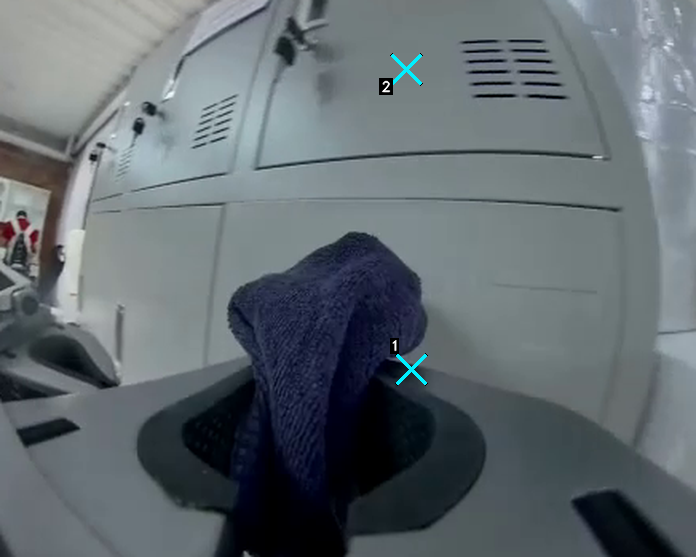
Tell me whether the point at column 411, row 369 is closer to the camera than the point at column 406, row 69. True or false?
true
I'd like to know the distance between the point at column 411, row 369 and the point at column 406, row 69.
about 19.7 centimetres
